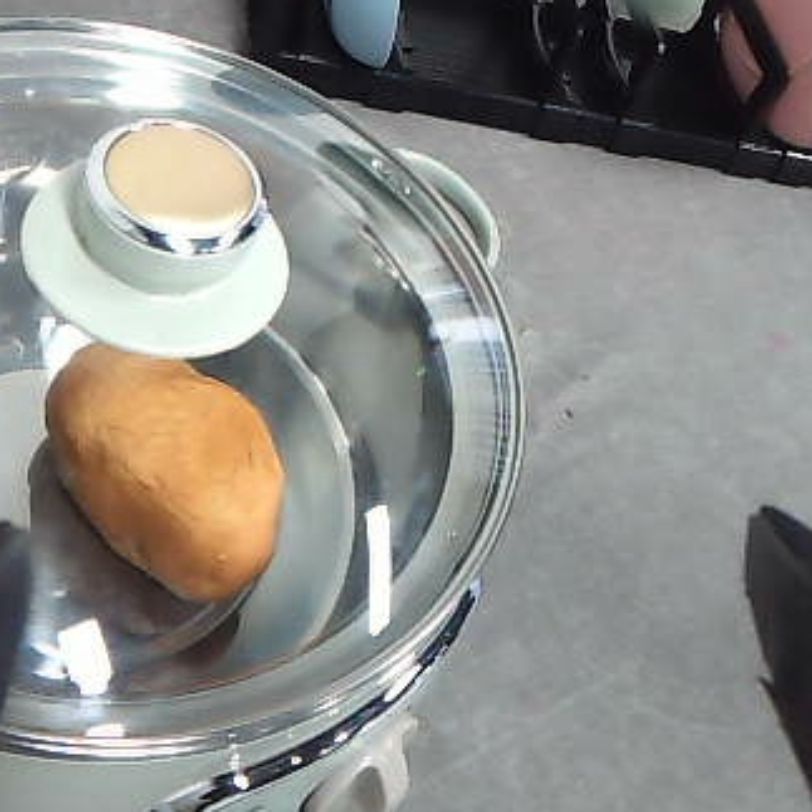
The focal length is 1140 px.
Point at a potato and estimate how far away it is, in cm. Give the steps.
Location: (167, 453)
Edges: (51, 385), (275, 539)
Apparent size = sqrt((275 - 51)^2 + (539 - 385)^2) = 272 px
Real size ≈ 8.7 cm
Distance from the camera = focal length * real size / apparent size = 1140 * 8.7 / 272 = 36.5 cm
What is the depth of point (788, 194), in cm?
74.3
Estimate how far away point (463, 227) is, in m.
0.40
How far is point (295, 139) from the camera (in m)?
0.41
